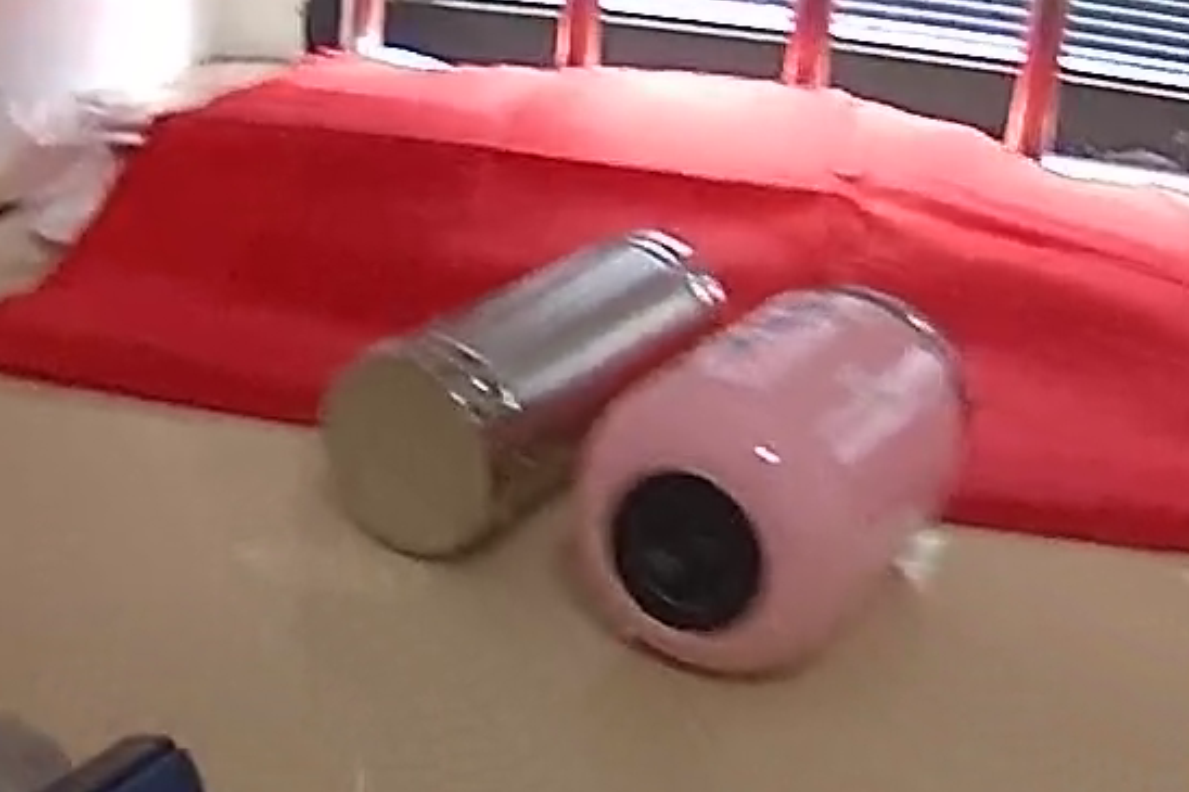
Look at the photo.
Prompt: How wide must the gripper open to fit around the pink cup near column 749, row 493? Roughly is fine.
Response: 82 millimeters.

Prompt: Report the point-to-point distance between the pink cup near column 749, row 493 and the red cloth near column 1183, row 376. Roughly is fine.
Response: 285 millimeters.

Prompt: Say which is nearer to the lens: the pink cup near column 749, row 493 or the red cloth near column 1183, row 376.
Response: The pink cup.

